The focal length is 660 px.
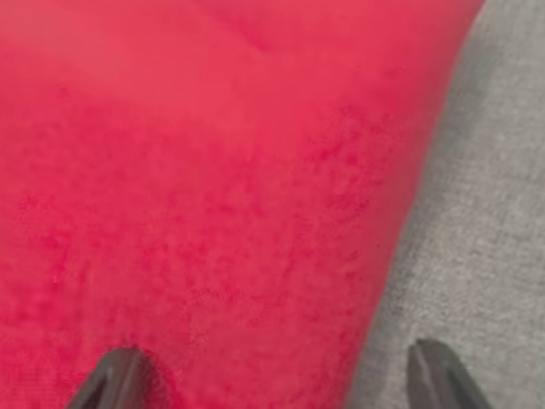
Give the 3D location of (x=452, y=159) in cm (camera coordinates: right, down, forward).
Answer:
(3.4, -0.8, 12.9)

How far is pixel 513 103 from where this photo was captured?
13.1cm

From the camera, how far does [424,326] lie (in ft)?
0.370

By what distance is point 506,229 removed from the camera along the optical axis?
117 mm

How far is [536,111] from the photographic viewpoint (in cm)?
12.8

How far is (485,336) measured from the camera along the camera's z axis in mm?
109

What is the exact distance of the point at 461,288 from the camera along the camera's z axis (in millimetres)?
115

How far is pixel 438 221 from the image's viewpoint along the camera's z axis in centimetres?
12.3

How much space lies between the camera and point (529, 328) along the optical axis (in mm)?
107

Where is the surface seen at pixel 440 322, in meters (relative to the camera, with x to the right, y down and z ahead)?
(0.029, 0.020, 0.112)

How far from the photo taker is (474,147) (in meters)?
0.129
